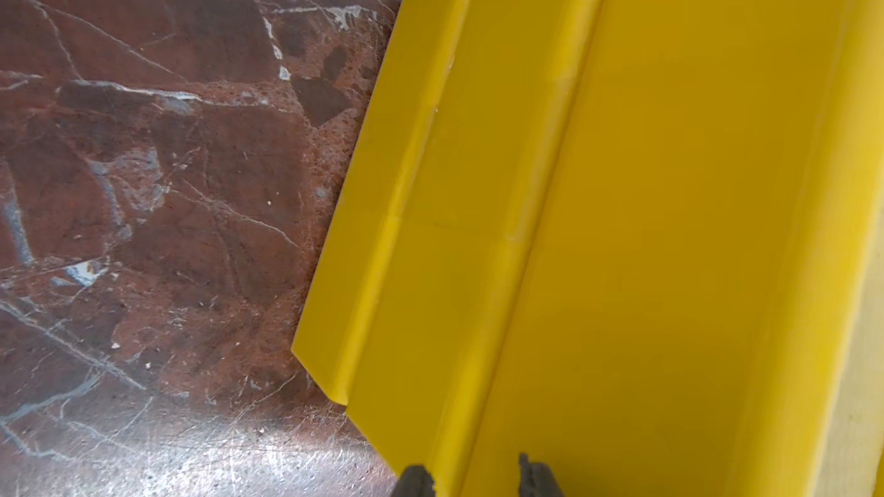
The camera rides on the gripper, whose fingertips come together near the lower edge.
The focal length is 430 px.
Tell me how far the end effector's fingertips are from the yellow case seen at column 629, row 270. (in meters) 0.056
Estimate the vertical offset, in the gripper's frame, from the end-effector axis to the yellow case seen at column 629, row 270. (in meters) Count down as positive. -0.039
